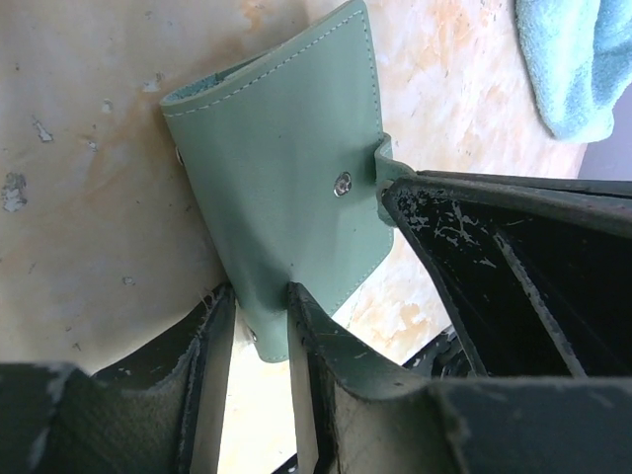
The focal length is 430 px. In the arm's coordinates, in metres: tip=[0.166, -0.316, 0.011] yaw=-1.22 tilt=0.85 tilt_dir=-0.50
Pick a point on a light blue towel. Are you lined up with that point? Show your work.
Light blue towel: pixel (589, 39)
Spot straight below the gripper: (254, 292)
Offset right in the picture ≈ 0.313 m
Offset up in the picture ≈ 0.099 m
Picture right, in the arm's axes = (cos(yaw), sin(yaw)) = (cos(-1.22), sin(-1.22)) = (0.344, -0.939)
Picture up, in the arm's axes = (-sin(yaw), cos(yaw)) = (0.939, 0.344)
Move = offset right × picture right + offset up × picture up = 0.313 × (0.344, -0.939) + 0.099 × (0.939, 0.344) = (0.201, -0.260) m
Goal = tip + move = (0.166, -0.316) + (0.201, -0.260) = (0.367, -0.576) m
Length of the move = √(0.201² + (-0.260)²) = 0.329 m
Lined up (within 0.02 m)? 0.329 ≥ 0.02, so no
